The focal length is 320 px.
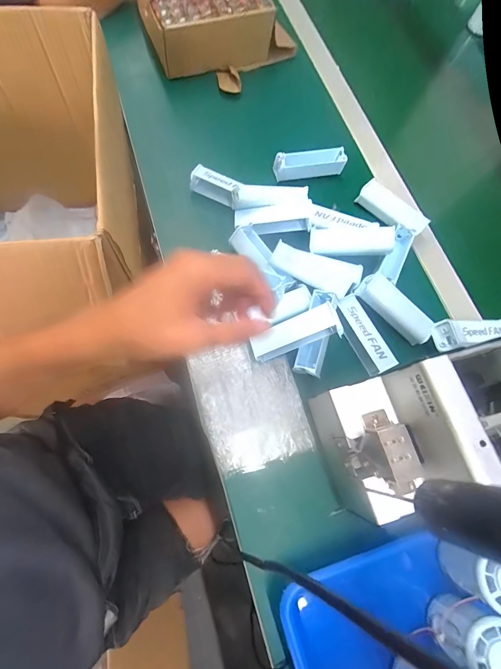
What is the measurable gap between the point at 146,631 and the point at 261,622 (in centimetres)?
61.4

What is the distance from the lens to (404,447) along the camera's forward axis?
28.9cm

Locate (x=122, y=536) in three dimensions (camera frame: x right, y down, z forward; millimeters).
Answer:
(-190, 298, 452)

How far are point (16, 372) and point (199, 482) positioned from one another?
342 millimetres

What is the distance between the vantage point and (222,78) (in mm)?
533

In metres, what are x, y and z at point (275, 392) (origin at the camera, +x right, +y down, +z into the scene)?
(0.027, 0.072, 0.394)

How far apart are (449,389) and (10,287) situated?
42.5 cm

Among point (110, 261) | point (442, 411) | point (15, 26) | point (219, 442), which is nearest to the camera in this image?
point (442, 411)

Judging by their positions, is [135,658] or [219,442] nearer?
[219,442]

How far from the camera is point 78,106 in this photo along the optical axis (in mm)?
456

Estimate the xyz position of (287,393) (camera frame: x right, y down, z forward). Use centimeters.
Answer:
(4.1, 7.3, 39.6)

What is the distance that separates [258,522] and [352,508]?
10.3cm

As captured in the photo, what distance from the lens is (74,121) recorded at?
47.8cm

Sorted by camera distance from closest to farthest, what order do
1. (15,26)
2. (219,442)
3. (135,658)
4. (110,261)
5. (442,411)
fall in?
(442,411), (110,261), (219,442), (15,26), (135,658)

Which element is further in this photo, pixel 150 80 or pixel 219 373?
pixel 150 80

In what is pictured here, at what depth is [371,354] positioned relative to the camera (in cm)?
40.3

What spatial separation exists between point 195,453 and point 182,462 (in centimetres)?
2.4

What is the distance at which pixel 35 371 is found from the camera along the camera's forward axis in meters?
0.250

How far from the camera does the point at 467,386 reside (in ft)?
1.156

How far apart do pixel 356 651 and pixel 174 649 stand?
62.4 cm

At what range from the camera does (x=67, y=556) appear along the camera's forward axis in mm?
306

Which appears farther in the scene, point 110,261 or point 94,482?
point 94,482

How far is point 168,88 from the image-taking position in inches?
21.28
